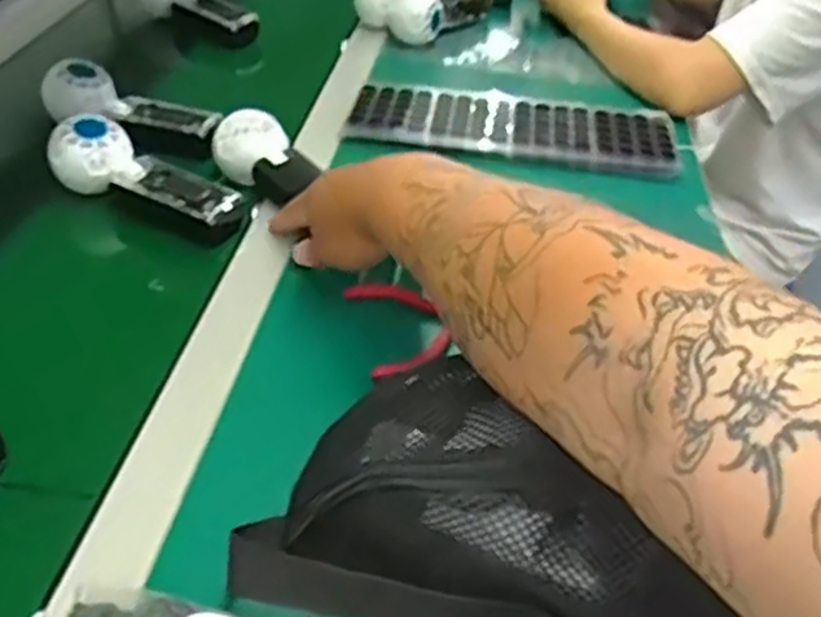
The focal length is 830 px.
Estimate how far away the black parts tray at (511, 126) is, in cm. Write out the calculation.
Endpoints: (352, 106), (677, 147)
Real size ≈ 32.4 cm
Size in the image = √((677 - 352)² + (147 - 106)²) = 328 px
Distance = focal length · real size / size in the image = 830 · 32.4 / 328 = 82.0 cm
